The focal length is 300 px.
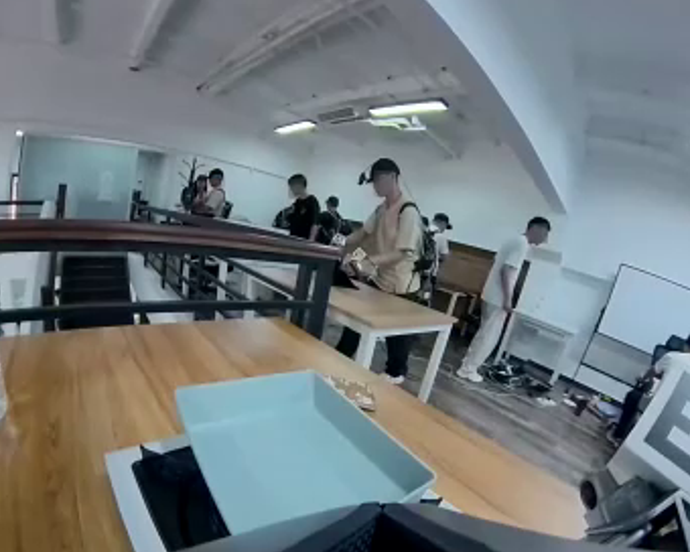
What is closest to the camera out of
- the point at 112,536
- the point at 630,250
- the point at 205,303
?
the point at 112,536

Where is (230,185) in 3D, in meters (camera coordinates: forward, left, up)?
(6.071, 2.249, 1.835)

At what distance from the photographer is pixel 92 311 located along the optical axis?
71.8cm

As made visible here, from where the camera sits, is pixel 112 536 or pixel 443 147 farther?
pixel 443 147

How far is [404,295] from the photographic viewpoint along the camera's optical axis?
214.4 cm

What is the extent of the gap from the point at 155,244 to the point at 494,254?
4.28 meters

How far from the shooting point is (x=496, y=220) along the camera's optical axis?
4.20m

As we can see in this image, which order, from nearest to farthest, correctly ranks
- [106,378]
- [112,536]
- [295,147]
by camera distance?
[112,536]
[106,378]
[295,147]

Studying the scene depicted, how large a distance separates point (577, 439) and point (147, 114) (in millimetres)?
7513

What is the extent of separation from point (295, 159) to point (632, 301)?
6578 mm

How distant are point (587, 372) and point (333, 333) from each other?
3.15 metres

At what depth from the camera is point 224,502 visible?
17.6 centimetres

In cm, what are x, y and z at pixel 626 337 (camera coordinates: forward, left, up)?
(267.4, -323.0, -53.4)

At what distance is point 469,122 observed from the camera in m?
4.28

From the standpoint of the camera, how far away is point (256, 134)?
6.19 meters

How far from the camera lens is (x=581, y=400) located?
2474 mm

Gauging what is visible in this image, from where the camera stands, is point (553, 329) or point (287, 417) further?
point (553, 329)

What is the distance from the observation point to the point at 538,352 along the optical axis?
3414 millimetres

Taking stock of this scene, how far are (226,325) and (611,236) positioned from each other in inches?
164.97

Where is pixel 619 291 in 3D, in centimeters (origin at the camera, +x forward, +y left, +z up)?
(280.9, -316.2, -0.1)

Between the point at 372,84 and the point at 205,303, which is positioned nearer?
the point at 205,303

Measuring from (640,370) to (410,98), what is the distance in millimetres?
4590

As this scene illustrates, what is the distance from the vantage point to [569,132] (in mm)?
2654
